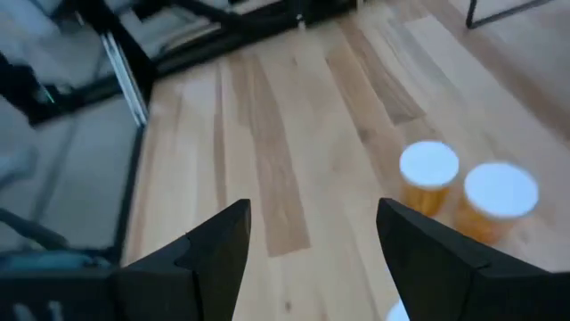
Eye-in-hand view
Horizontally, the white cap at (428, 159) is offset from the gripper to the right.
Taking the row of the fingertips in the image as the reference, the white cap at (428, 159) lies above it.
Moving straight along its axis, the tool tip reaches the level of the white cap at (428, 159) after 13.2 cm.
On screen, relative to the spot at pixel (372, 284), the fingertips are higher.
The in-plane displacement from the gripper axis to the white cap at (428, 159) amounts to 10.6 cm to the right and 2.6 cm down.
